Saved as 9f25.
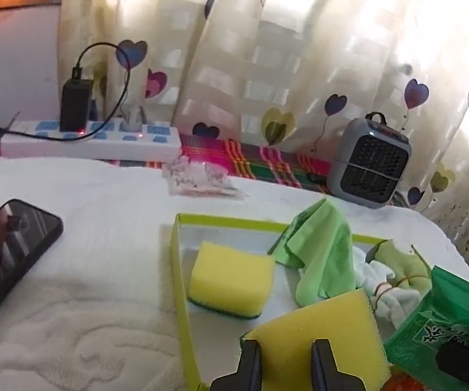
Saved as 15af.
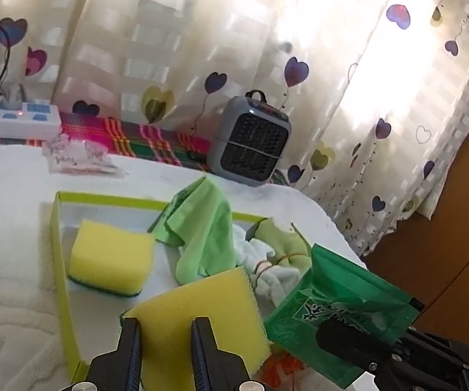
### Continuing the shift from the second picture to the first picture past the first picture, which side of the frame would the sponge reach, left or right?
right

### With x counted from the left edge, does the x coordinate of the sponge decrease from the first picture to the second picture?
yes

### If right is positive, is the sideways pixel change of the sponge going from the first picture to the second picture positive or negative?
negative

